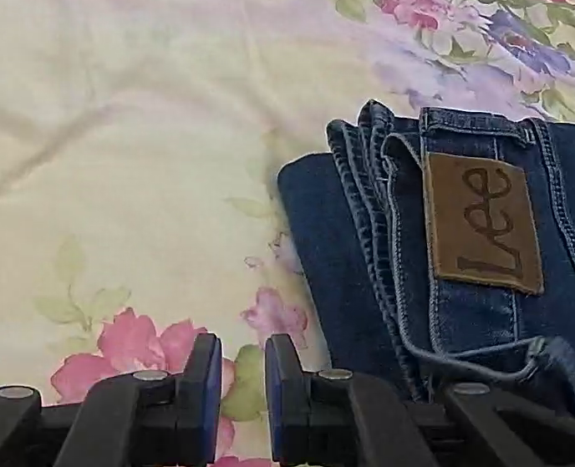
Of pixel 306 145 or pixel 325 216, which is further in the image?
pixel 306 145

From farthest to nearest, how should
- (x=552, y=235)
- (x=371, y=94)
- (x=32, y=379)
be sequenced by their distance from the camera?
(x=371, y=94), (x=552, y=235), (x=32, y=379)

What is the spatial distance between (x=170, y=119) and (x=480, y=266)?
0.626ft

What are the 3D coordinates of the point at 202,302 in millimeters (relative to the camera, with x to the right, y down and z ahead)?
(-38, 31, 276)

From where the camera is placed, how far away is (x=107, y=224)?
0.289 m

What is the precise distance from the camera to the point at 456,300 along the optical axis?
25.4 centimetres

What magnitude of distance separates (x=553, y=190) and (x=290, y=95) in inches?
6.90

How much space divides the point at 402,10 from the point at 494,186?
265 millimetres

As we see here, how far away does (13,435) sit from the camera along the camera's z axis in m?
0.080

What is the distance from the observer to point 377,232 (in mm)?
290

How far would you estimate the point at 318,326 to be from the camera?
28.4cm

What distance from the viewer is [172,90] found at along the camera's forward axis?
0.364 m

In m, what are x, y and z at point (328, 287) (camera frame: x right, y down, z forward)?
(0.019, 0.025, 0.286)

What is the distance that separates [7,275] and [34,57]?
16.3cm

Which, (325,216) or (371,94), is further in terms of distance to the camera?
(371,94)

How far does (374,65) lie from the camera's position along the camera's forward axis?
1.426ft

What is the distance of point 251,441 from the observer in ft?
0.767

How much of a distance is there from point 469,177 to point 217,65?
0.185m

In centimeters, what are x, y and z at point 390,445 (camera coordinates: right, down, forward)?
(1.4, 2.9, 8.1)

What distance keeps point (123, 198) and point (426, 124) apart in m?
0.158

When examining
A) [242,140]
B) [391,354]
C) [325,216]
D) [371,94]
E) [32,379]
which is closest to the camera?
[32,379]

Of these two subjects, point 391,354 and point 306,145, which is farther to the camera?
point 306,145

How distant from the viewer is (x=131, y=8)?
0.411 metres
